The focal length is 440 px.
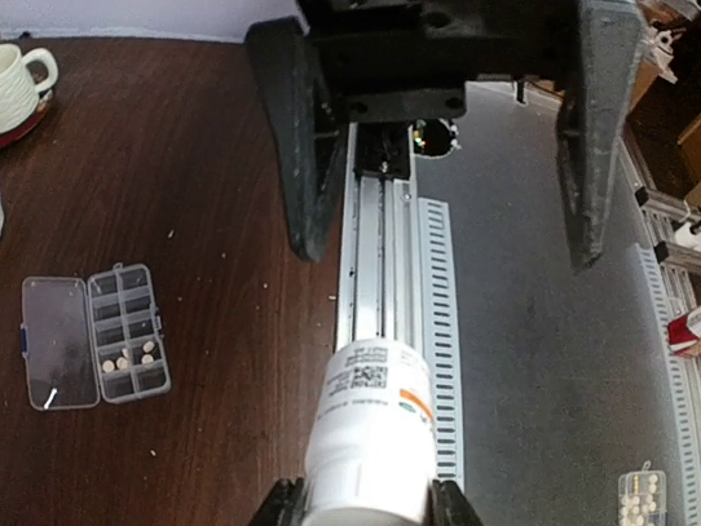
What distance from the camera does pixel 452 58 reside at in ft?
0.515

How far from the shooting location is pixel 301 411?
0.376 metres

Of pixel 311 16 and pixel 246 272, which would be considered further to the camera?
pixel 246 272

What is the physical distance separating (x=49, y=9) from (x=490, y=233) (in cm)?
85.5

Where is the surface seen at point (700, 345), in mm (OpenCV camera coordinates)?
(474, 109, 452)

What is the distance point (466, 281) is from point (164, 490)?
1.231 ft

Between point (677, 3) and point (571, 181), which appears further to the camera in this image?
point (677, 3)

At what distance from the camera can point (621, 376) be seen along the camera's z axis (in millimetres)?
457

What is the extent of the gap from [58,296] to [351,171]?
14.20 inches

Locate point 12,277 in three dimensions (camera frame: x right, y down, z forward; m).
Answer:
(-0.363, 0.012, 0.372)

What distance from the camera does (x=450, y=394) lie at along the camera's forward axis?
408 millimetres

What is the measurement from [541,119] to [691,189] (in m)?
2.202

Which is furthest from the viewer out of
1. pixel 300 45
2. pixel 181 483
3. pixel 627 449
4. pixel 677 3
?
pixel 677 3

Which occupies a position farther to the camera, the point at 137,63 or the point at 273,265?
the point at 137,63

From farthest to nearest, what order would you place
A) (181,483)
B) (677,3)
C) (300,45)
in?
(677,3) > (181,483) > (300,45)

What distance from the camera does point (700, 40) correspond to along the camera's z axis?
2.417 metres

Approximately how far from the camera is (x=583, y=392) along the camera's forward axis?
43.7cm

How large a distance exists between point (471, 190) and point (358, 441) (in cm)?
50.3

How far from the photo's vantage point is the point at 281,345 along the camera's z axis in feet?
1.323

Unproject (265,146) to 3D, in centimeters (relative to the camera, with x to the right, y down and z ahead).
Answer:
(-10.5, -14.4, 51.9)

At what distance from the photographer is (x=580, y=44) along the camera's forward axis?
0.104 metres

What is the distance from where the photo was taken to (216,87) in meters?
0.559

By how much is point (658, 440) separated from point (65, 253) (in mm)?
734
